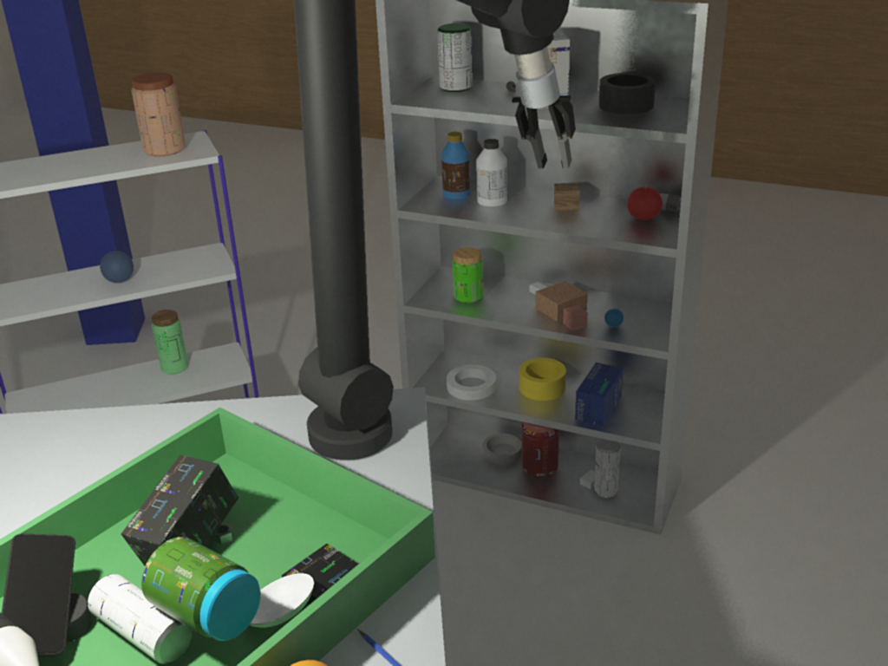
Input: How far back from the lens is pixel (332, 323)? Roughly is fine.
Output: 5ft
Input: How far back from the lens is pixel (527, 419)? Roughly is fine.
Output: 7ft
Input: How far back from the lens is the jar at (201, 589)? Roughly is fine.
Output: 4ft
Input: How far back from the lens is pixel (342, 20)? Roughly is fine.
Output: 4ft
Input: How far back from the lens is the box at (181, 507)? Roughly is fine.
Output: 4ft
